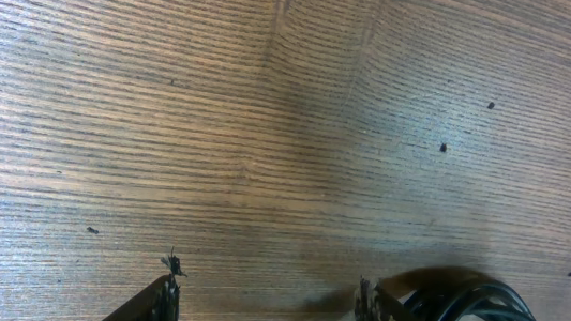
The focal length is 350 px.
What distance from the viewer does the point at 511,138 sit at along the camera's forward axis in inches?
6.95

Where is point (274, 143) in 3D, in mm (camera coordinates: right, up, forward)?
(-4, 7, 140)

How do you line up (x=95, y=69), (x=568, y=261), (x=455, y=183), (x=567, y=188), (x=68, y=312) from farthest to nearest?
(x=568, y=261)
(x=567, y=188)
(x=455, y=183)
(x=68, y=312)
(x=95, y=69)

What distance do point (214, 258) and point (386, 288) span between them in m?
0.095

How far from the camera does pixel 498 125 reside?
0.563ft

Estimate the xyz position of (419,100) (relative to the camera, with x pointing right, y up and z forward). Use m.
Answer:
(0.058, 0.026, 0.154)

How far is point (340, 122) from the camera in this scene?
14.6 centimetres

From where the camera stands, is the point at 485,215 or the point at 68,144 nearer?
the point at 68,144

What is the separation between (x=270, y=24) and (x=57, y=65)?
0.237ft

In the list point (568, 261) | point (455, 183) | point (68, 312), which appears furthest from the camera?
point (568, 261)

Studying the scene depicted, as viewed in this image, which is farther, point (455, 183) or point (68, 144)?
point (455, 183)

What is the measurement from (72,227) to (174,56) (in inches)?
2.93

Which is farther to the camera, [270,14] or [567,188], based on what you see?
[567,188]

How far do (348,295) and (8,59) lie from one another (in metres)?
0.173

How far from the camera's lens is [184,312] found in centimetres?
15.3

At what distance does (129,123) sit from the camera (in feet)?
0.398

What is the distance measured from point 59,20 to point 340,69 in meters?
0.098

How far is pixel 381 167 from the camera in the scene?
159mm

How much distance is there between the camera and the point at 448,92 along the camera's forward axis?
157 mm

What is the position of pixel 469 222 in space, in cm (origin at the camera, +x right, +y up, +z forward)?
(9.8, -3.3, 18.7)

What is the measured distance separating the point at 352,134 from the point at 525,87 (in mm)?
90

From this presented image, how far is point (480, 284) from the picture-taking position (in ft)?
0.607

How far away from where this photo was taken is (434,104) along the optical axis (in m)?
0.157
